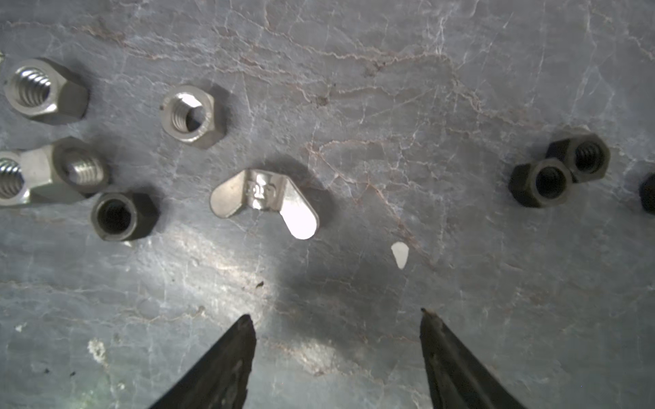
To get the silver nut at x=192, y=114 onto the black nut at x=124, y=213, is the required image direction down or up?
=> down
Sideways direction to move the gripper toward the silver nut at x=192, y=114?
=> left
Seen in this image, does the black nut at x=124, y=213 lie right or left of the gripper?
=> left
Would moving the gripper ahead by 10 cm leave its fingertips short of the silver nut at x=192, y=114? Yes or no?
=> no
